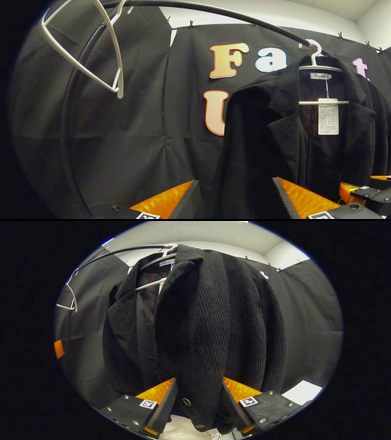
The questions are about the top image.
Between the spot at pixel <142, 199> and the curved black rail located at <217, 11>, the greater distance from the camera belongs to the spot at pixel <142, 199>.
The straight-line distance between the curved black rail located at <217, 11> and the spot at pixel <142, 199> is 0.943 m.
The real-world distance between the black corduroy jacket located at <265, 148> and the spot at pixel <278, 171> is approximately 0.064 m.
